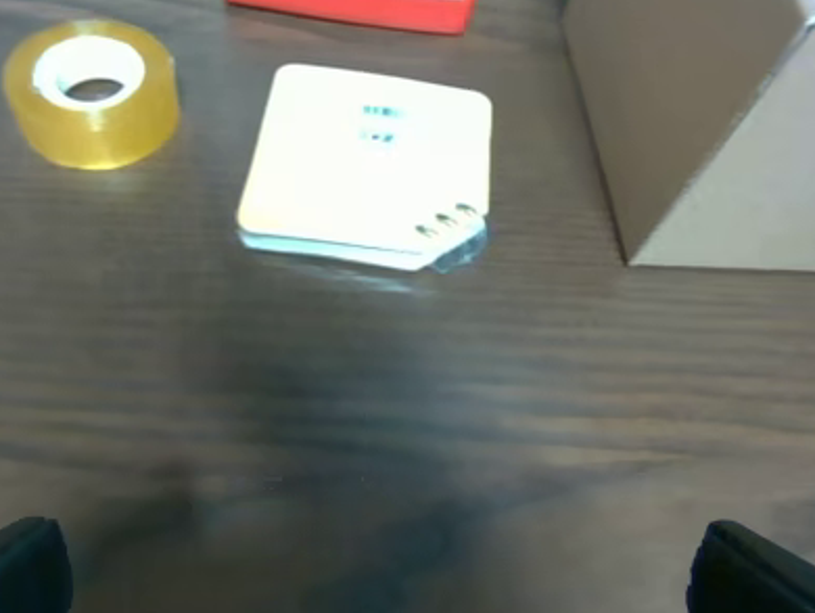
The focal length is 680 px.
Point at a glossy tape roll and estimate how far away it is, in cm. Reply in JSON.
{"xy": [92, 126], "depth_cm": 22.4}
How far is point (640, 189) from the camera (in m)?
0.229
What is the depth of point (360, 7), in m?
0.277
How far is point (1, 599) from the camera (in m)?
0.082
